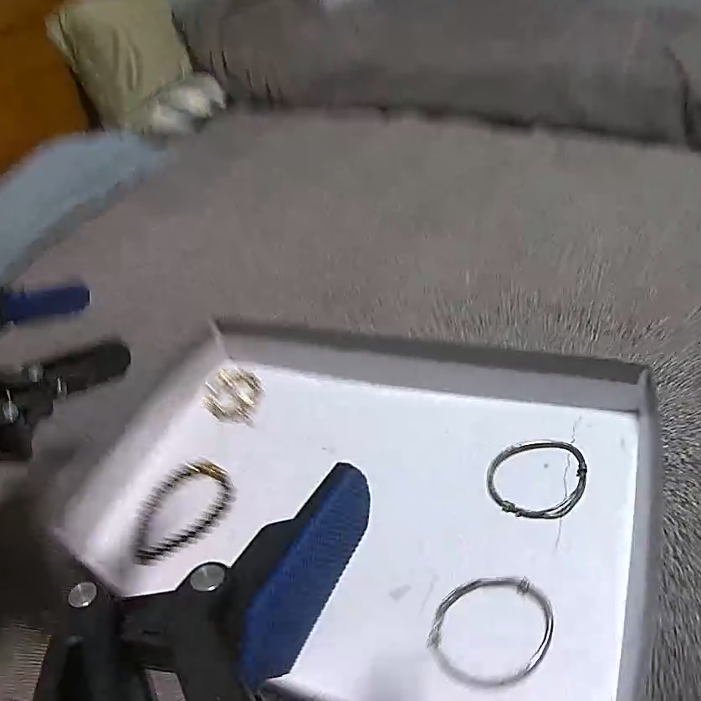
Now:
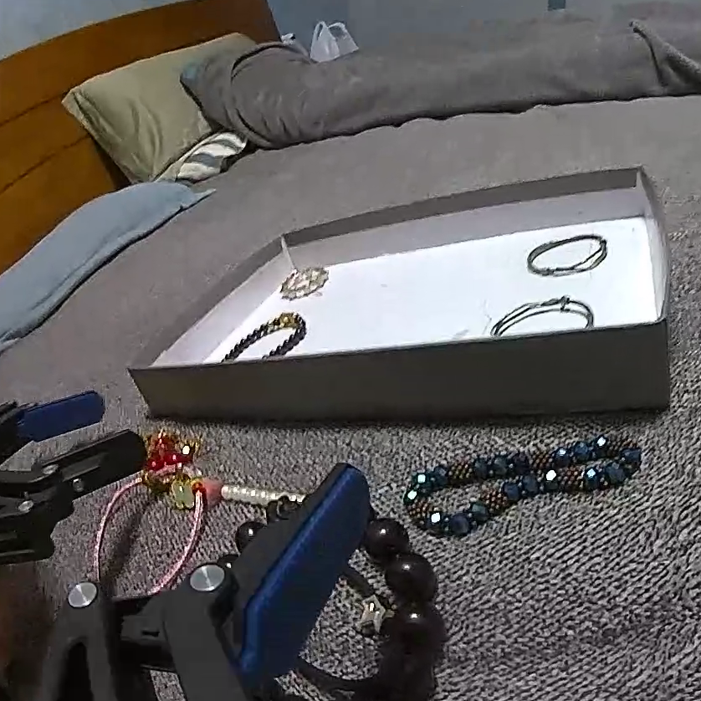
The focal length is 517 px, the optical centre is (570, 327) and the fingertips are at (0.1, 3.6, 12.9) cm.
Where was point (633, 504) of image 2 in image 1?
out of view
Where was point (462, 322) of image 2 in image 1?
[405, 571]
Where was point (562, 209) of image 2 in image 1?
[545, 387]
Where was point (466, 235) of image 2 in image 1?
[428, 384]
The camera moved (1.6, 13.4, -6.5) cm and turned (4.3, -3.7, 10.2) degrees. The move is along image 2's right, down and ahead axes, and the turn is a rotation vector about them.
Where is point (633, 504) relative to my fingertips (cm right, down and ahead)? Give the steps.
In image 1: out of view, so can't triangulate
Depth by eye ≈ 14.9 cm
Right of the camera ≈ 1.9 cm
Down from the camera ≈ 5.3 cm
From the fingertips = (right, down, depth) − fingertips = (1.9, 5.3, 14.9) − (0.1, 3.6, 12.9) = (1.8, 1.7, 2.0) cm
Between the fingers? no
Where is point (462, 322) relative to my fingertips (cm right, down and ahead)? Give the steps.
In image 1: (405, 571)
Lens distortion: too large to triangulate
Depth by eye ≈ 26.2 cm
Right of the camera = (x − centre x) × depth / focal length = (462 − 570) × 26.2 / 517 = -5.5 cm
Down from the camera = (y − centre y) × depth / focal length = (322 − 327) × 26.2 / 517 = -0.3 cm
From the fingertips = (right, down, depth) − fingertips = (-5.5, -0.3, 26.2) − (0.1, 3.6, 12.9) = (-5.6, -3.9, 13.3) cm
Between the fingers? no
